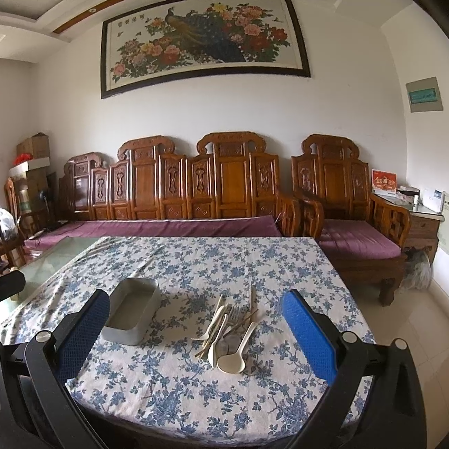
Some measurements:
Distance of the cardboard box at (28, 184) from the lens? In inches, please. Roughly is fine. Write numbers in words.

Sixty-one inches

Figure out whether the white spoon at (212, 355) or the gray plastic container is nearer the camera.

The white spoon

